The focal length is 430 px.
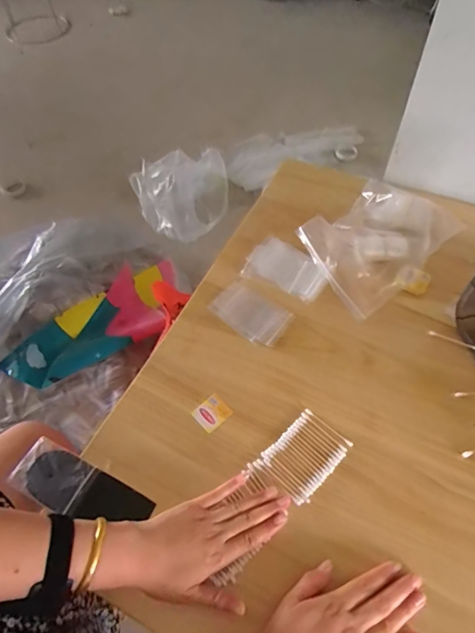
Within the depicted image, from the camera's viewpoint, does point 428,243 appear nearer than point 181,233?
Yes

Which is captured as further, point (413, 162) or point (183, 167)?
point (183, 167)

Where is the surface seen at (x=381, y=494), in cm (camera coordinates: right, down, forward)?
(16.9, 20.9, 49.9)

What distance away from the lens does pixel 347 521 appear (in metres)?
0.49

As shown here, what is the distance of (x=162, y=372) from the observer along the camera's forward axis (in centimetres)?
60.8

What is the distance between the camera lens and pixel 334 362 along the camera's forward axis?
0.60m

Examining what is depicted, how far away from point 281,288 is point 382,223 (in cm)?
22.7

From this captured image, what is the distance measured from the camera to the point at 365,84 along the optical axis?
7.461 feet

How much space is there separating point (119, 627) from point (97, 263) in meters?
0.82

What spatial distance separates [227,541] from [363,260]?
445mm

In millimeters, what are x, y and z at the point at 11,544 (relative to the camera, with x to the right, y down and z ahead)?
(-193, 194, 363)

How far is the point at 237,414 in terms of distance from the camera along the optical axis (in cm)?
56.4

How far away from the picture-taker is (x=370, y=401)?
56.3 cm

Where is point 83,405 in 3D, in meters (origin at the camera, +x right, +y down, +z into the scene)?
(-0.365, 0.212, 1.010)

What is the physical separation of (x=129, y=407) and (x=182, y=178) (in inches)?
39.90

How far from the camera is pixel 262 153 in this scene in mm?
1726

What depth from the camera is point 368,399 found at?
565 millimetres

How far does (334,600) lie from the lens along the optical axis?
0.42 metres

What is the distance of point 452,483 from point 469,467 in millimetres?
30

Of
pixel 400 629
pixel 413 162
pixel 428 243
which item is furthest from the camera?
pixel 413 162

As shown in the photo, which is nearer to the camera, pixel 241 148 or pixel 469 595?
pixel 469 595

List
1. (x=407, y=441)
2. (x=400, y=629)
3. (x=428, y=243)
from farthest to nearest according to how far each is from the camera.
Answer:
(x=428, y=243) > (x=407, y=441) > (x=400, y=629)

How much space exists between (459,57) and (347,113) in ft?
6.00
